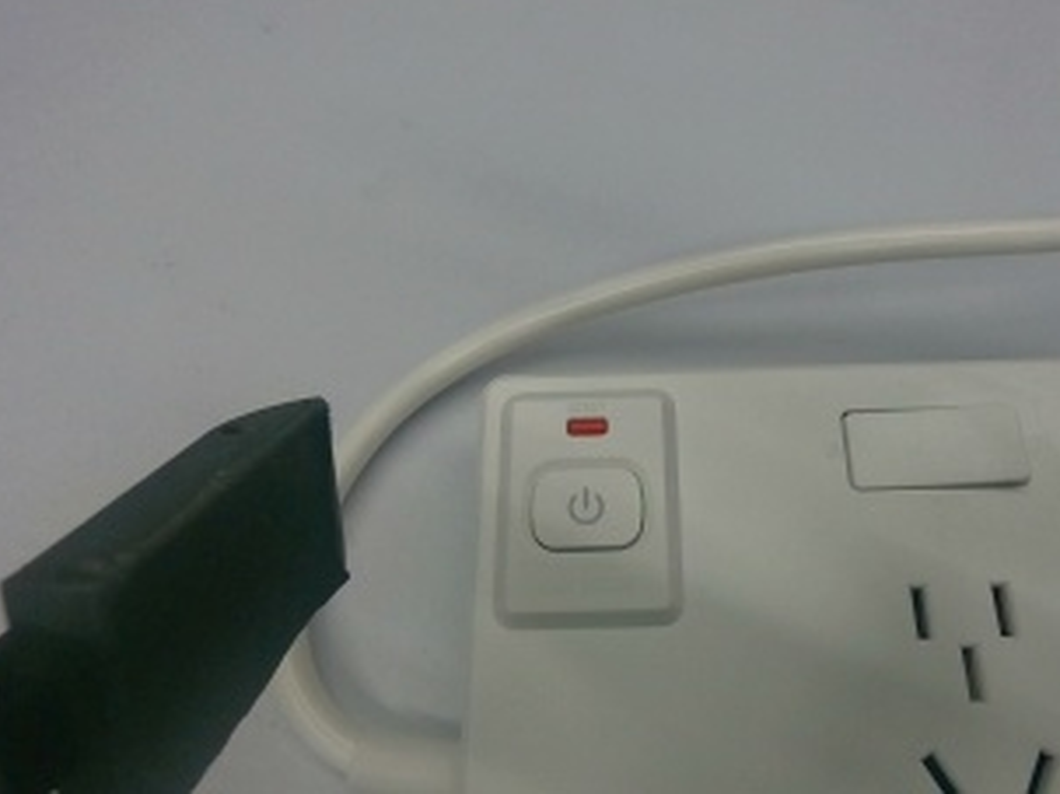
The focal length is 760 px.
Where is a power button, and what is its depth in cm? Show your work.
Pixel: (589, 494)
Edges: (530, 507), (641, 507)
Span in the image = 641 - 530 = 111 px
Physical span: about 1.8 cm
Distance = focal length * physical span / span in the image = 760 * 1.8 / 111 = 12.3 cm
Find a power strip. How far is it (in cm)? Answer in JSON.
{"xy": [792, 610], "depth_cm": 11.7}
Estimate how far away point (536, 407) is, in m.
0.13
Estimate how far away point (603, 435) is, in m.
0.13
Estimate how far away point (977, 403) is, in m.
0.13
